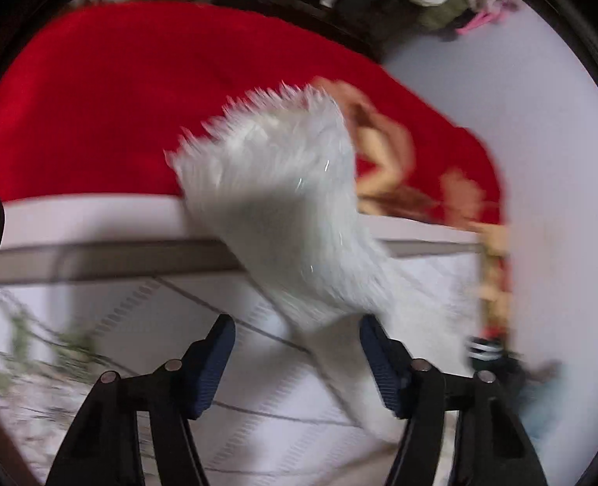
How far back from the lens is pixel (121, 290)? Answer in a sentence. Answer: In camera coordinates, pixel (121, 290) has a depth of 8.9 centimeters.
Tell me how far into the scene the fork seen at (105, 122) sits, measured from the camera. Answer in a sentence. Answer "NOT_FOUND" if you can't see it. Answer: NOT_FOUND
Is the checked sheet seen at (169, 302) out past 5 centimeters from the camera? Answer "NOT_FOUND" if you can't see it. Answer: yep
